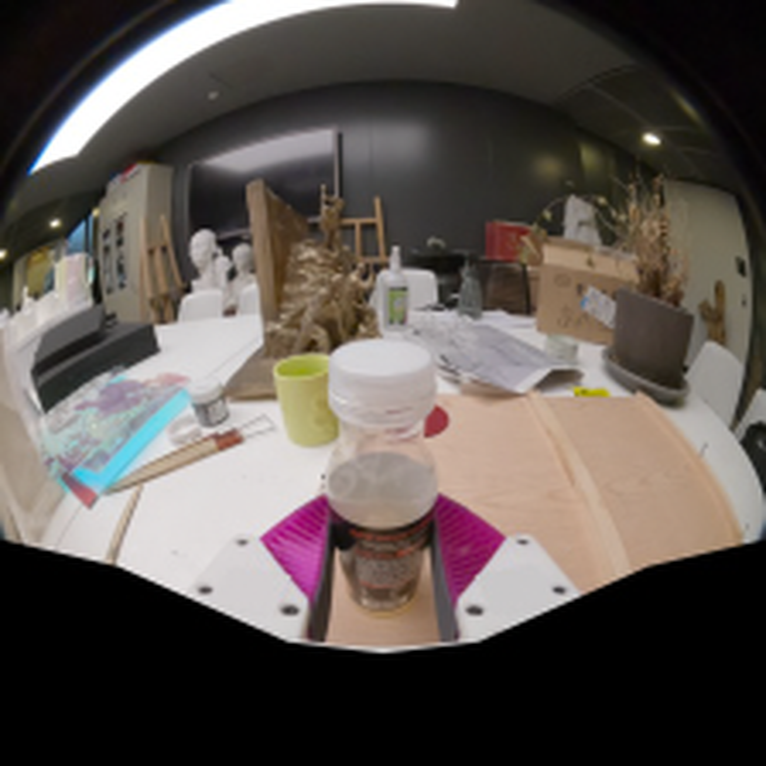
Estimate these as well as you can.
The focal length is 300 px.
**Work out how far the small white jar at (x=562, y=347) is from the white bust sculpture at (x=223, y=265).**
255.5 centimetres

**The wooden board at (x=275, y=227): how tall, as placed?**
36.3 centimetres

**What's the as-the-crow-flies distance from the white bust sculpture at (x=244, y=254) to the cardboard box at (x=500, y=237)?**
204.7 centimetres

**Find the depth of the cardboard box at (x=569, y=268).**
69.4 centimetres

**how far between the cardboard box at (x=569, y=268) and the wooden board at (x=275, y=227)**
77.3 centimetres

